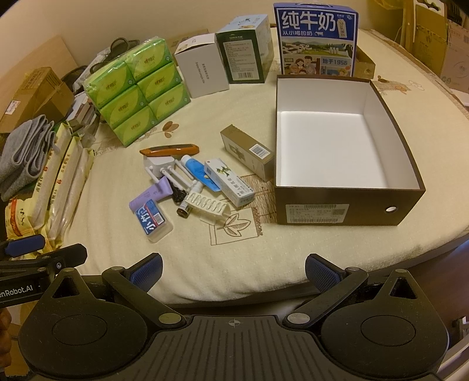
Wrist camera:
**Question:** With the photo rotated by one half turn, is the purple tube to the right or left of the empty dark shoebox?
A: right B: left
**Answer:** A

**Question:** Moving from the purple tube to the empty dark shoebox, does the horizontal pixel coordinate increase?
A: no B: yes
**Answer:** B

